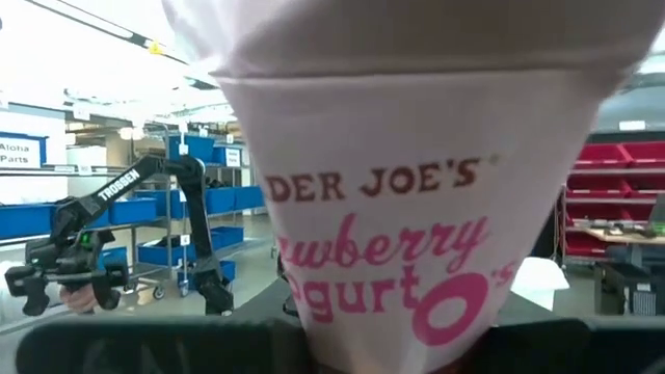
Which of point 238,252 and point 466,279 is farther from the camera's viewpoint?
point 238,252

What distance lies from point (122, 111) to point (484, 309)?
14.145 feet

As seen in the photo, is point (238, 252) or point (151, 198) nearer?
point (151, 198)

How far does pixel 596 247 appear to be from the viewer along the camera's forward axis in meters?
3.215

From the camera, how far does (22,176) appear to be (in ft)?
7.839

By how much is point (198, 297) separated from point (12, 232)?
66.09 inches

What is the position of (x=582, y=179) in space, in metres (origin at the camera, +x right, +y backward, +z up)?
(2.581, -3.399, 0.083)

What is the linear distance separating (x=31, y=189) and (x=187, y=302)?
5.379 feet

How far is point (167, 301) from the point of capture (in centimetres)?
333.3

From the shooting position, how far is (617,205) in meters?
3.234

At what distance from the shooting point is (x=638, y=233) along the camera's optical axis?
2.423 m

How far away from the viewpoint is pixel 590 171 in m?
3.391

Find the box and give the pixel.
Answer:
(384,209)

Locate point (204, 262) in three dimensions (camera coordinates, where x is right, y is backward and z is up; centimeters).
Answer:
(-29.1, -73.7, -16.8)

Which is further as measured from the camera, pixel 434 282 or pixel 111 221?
pixel 111 221

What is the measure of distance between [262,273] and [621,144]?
13.716 feet

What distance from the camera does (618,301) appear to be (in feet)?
7.420

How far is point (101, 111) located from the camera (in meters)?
3.406
